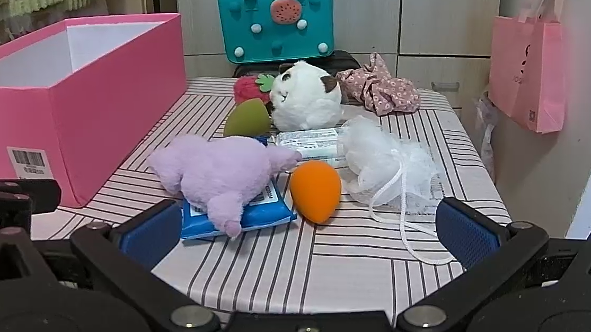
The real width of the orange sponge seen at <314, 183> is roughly 1.6 inches.
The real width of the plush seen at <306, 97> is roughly 2.9 inches.
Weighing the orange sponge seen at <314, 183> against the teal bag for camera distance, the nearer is the orange sponge.
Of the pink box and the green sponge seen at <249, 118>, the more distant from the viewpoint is the green sponge.
